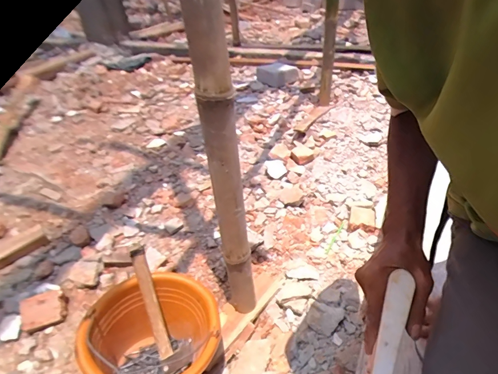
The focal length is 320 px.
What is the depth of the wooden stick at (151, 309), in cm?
69.4
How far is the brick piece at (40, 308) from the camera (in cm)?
84.7
